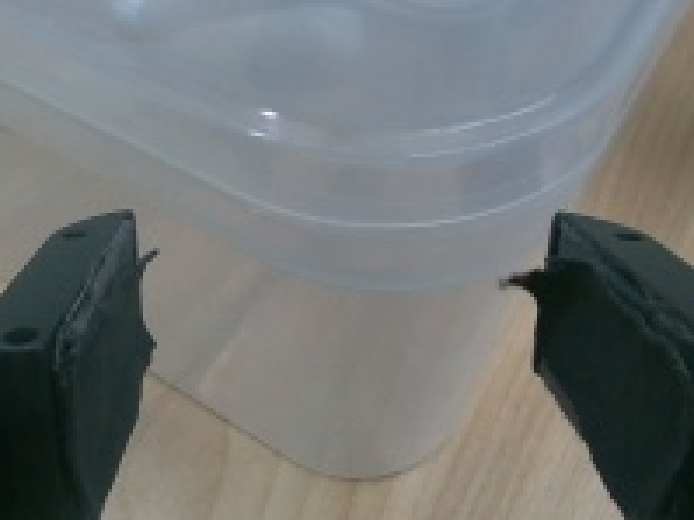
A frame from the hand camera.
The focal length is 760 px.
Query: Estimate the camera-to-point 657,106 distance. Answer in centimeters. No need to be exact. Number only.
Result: 26
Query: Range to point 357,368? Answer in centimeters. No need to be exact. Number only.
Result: 15
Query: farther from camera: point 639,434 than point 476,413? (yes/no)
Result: No.
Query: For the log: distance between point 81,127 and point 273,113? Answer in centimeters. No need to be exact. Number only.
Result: 3
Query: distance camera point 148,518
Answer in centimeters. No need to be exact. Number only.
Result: 17
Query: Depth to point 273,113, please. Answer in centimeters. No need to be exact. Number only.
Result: 10
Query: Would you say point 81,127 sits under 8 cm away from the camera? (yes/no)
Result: No.
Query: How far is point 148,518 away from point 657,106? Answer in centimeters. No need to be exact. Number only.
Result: 21
